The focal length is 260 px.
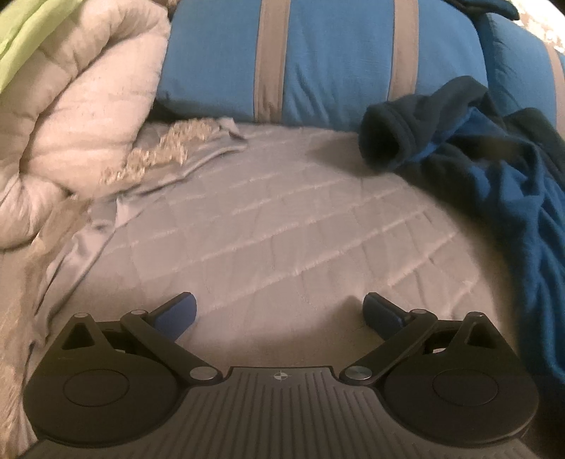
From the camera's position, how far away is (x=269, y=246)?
0.608 ft

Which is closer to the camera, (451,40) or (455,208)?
(455,208)

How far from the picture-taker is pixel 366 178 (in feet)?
0.89

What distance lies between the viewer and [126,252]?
0.569 ft

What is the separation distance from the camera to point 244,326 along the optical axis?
134 mm

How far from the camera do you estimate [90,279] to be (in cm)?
15.1

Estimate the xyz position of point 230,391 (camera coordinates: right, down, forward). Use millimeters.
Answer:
(-13, 37, 54)

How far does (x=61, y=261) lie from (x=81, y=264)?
1.00 inches

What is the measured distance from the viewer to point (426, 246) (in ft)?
0.60

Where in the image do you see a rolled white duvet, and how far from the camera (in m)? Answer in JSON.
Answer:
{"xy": [70, 124], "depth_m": 0.200}

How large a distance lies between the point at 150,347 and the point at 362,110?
39.2 cm

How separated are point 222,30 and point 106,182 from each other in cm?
27.2

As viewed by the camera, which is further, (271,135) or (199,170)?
(271,135)

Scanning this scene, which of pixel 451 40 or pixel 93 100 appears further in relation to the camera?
pixel 451 40

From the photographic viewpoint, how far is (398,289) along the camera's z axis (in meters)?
0.15

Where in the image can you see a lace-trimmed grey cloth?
[177,158]

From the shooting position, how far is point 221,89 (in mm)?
338

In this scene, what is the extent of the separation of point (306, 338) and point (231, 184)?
177 millimetres

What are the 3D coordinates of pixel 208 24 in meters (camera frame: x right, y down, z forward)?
(-0.113, -0.320, 0.291)

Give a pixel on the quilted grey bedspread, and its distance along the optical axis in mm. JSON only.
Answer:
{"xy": [282, 229], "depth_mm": 202}
